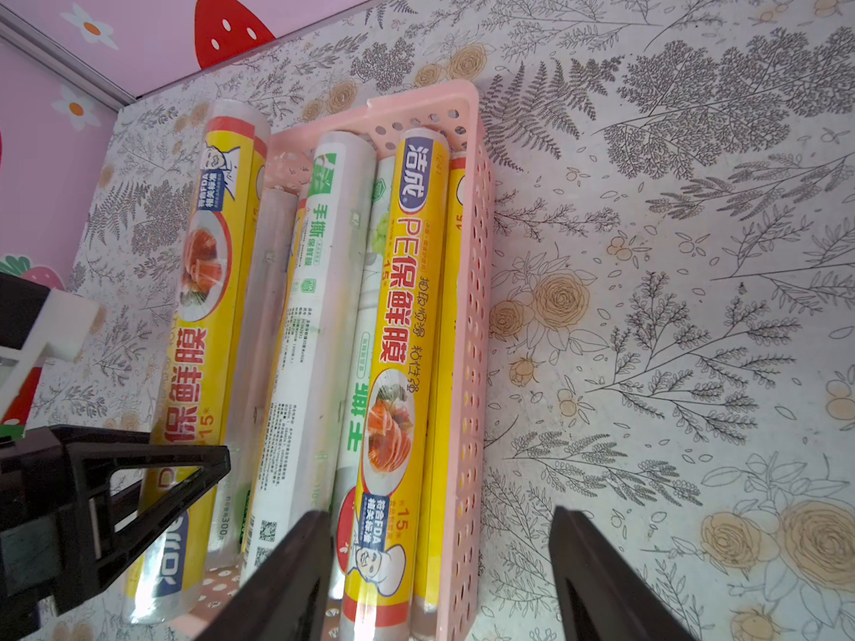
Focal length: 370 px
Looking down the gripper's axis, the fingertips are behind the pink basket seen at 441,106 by 23.2 cm.
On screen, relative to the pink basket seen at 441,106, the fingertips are lower.
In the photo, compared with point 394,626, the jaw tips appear higher.
